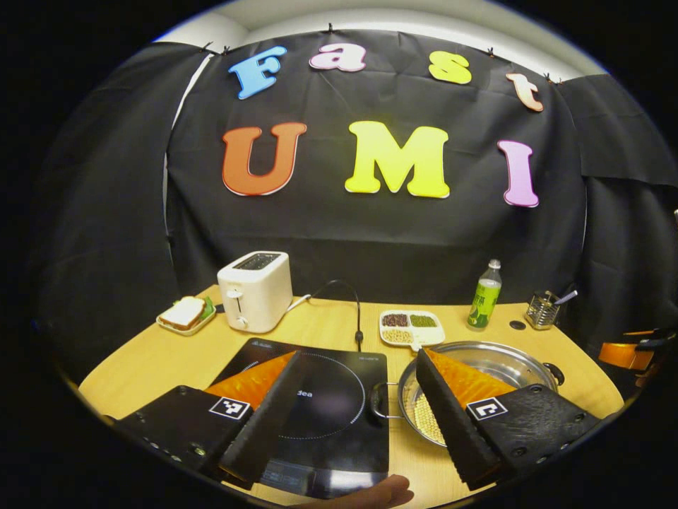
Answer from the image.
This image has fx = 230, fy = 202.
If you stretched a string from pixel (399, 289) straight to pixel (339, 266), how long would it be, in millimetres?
Roughly 225 millimetres
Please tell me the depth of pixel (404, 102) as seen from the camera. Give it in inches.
Roughly 23.2 inches
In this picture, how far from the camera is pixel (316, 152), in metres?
Roughly 0.672 metres
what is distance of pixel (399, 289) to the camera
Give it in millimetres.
Roughly 746 millimetres
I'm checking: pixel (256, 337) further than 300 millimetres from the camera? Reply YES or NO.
YES
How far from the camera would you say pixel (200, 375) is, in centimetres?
Roughly 30.6 centimetres
